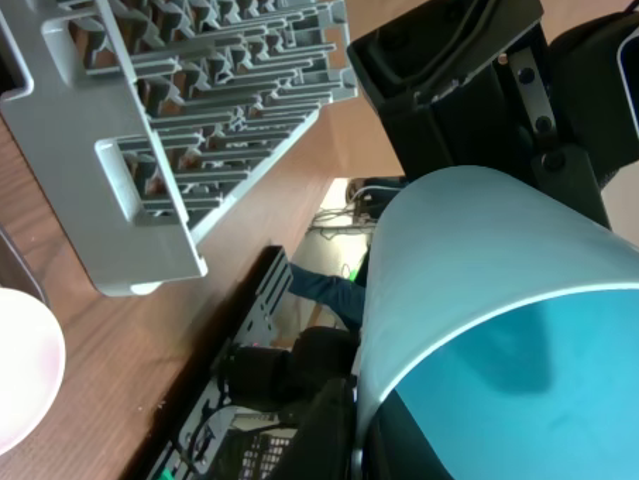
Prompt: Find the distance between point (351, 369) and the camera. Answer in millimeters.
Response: 435 mm.

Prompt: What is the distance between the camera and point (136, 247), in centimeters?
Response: 33.8 cm.

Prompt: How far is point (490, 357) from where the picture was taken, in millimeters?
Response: 131 mm.

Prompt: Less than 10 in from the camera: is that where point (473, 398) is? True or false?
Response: True.

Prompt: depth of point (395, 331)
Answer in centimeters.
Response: 7.8 cm.

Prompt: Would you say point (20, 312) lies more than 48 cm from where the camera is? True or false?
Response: False.

